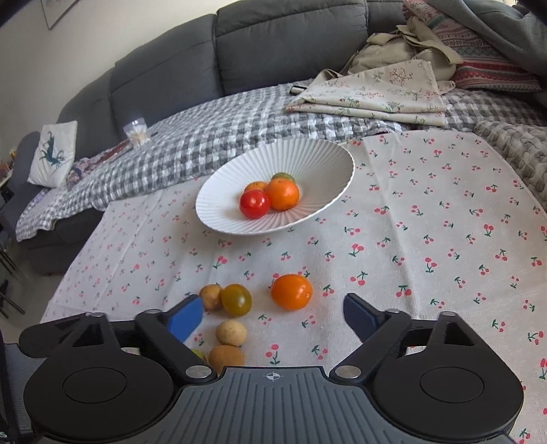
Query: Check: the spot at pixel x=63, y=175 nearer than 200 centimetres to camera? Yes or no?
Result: Yes
